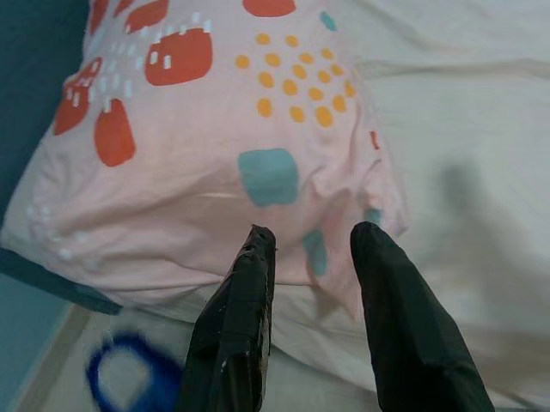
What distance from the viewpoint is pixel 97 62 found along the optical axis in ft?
1.162

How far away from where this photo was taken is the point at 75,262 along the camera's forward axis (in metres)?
0.330

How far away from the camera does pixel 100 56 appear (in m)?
0.361

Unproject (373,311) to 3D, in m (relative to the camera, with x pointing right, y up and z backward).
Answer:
(0.022, -0.024, -0.084)

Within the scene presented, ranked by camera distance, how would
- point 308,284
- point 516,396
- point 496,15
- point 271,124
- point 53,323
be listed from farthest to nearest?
point 53,323 → point 496,15 → point 516,396 → point 308,284 → point 271,124

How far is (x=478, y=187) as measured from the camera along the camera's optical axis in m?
0.379

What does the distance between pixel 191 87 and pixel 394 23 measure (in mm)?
378

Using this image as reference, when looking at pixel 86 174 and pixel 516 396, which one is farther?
pixel 516 396

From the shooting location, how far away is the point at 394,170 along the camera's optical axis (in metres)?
0.291

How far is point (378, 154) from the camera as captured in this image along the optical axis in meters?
0.284

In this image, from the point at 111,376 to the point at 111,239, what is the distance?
24.17 inches

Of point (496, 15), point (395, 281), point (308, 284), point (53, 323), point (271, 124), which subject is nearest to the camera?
point (395, 281)

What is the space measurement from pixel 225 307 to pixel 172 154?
24.1 cm

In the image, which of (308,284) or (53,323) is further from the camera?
(53,323)

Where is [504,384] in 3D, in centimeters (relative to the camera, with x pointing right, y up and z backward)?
(23.7, -18.4, -37.3)

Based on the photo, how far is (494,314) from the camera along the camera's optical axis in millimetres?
319

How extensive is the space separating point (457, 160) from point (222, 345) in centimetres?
40.6

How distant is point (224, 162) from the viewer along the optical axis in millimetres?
285

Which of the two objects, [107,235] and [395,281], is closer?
[395,281]

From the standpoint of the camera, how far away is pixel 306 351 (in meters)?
0.409

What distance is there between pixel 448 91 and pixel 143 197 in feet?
1.286

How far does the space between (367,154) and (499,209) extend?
18.3 cm

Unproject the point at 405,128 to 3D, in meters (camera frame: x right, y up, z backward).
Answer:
(0.153, 0.099, -0.430)
